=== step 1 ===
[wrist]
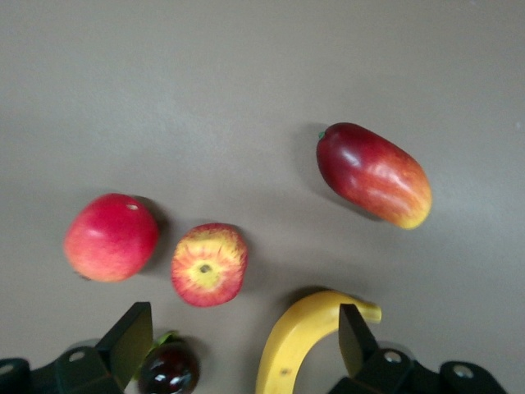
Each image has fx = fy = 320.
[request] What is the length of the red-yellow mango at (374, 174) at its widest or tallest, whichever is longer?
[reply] 116 mm.
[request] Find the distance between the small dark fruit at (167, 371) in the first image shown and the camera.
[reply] 296 mm.
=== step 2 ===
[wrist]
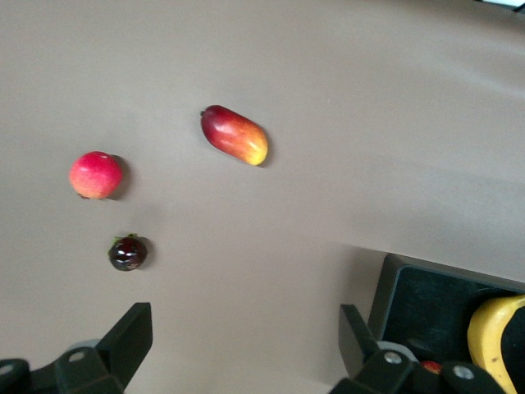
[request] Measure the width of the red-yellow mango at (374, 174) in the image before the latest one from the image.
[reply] 63 mm.
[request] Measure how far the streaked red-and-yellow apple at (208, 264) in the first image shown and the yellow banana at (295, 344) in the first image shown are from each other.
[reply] 118 mm.
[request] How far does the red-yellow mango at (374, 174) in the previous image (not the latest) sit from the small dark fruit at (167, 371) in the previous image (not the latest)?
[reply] 260 mm.
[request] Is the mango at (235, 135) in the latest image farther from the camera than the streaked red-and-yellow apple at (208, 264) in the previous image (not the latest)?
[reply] Yes.
